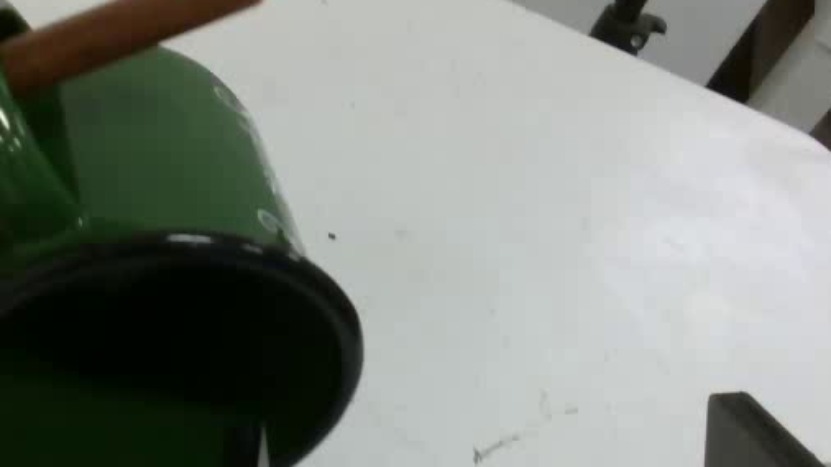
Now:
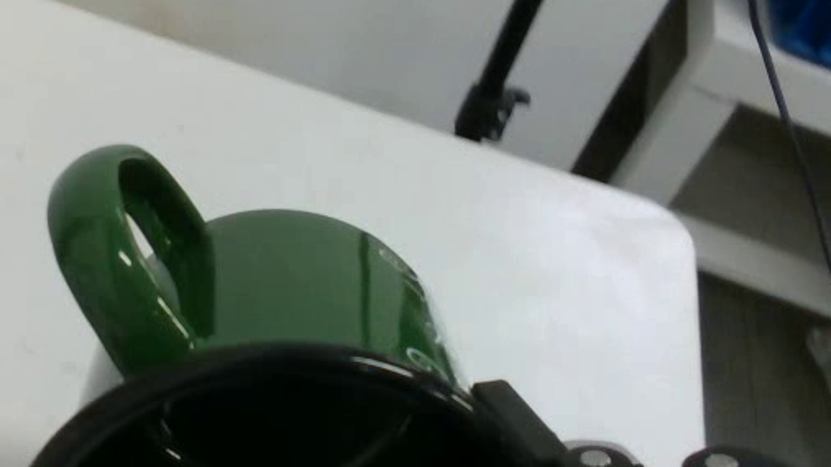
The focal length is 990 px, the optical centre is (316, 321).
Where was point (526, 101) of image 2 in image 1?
[662, 30]
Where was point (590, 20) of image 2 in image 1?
out of view
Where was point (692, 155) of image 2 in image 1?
[806, 120]
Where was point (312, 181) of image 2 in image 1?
[457, 70]
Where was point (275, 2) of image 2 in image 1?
out of view
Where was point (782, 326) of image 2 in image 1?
out of view
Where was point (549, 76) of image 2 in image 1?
[668, 21]
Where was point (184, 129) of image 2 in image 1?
[326, 2]
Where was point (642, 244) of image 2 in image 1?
[799, 175]
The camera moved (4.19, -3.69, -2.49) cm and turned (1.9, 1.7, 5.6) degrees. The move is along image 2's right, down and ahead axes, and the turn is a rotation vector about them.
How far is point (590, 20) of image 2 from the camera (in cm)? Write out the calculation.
Match in image 1: out of view, so can't triangulate
Estimated depth ≈ 89.5 cm
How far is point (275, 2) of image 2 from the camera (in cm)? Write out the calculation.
Match in image 1: out of view, so can't triangulate
Estimated depth ≈ 94.4 cm
